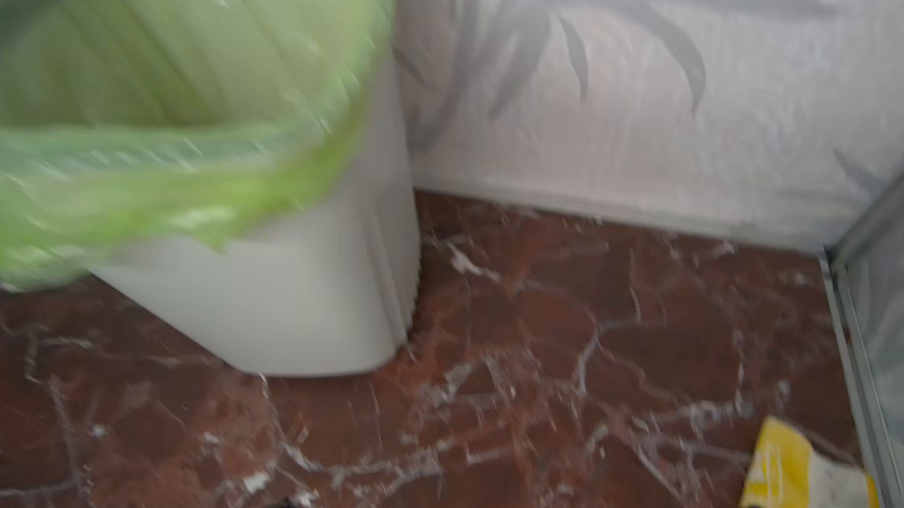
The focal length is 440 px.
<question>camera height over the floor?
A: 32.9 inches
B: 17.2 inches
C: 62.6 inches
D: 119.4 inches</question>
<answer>B</answer>
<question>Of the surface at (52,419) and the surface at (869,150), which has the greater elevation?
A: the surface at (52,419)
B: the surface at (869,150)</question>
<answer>B</answer>
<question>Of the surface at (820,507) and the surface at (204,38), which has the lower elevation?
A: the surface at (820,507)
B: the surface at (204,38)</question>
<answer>A</answer>
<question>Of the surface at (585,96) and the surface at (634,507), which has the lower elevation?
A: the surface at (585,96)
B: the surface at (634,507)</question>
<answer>B</answer>
